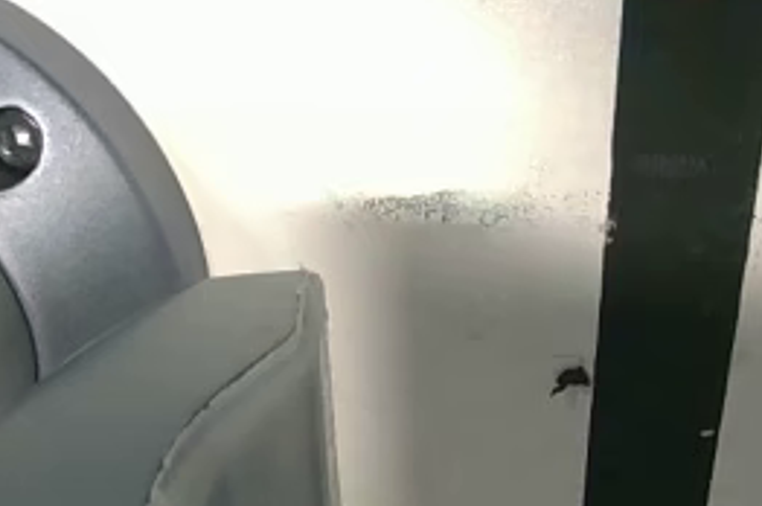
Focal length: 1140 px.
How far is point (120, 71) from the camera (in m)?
0.176
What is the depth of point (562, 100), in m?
0.158
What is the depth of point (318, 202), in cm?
17.8
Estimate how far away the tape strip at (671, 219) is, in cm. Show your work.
Real span: about 2.0 cm
Opposite edges: (608, 210), (749, 231)
Apparent span = sqrt((749 - 608)^2 + (231 - 210)^2) = 143 px
Distance from the camera = focal length * real span / apparent span = 1140 * 2.0 / 143 = 15.9 cm
